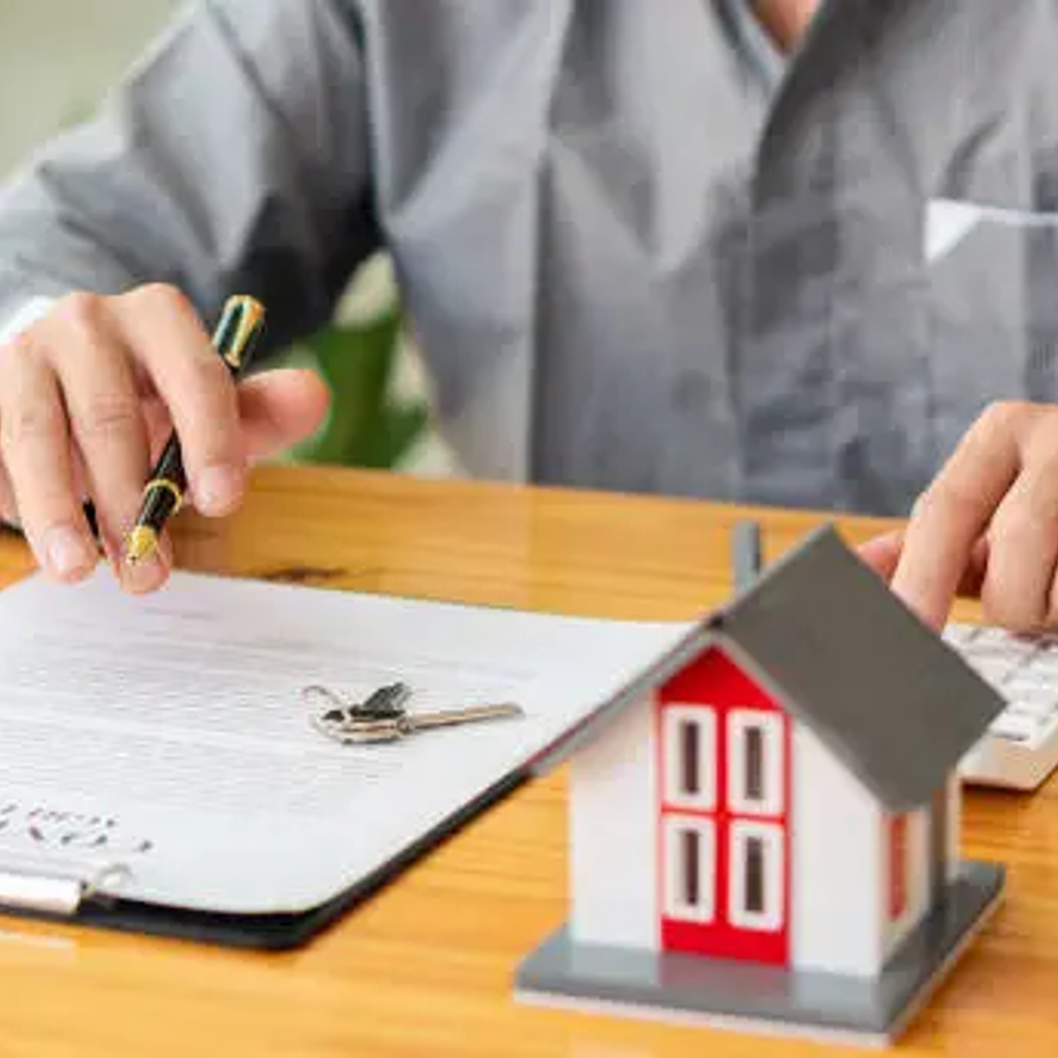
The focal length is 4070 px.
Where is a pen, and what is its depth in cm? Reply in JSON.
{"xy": [170, 456], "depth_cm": 141.0}
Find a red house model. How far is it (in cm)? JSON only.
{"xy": [776, 813], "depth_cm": 105.0}
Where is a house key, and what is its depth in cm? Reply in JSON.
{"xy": [395, 718], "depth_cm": 126.1}
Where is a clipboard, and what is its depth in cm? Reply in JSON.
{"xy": [93, 881], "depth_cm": 113.3}
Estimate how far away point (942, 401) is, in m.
1.792
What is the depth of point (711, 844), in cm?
106.0
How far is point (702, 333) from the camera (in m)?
1.825
